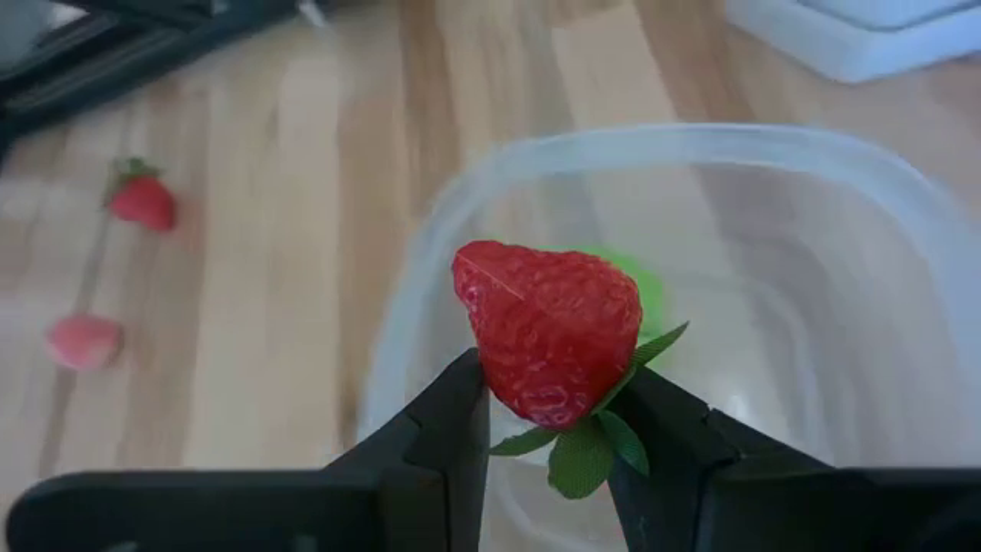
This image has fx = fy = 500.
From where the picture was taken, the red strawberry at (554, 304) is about 8.6 centimeters away.
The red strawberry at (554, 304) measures 2.9 centimeters across.
